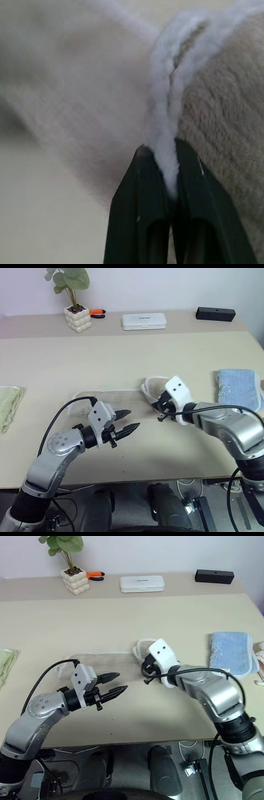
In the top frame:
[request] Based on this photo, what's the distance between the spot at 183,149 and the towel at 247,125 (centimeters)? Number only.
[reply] 3.3
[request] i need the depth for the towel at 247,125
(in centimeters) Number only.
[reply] 9.0
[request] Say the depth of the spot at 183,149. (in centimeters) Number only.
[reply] 7.6
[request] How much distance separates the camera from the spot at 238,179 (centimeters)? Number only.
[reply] 8.6
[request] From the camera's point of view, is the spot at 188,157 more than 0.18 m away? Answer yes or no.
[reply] no
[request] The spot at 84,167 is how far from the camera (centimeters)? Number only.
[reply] 12.4
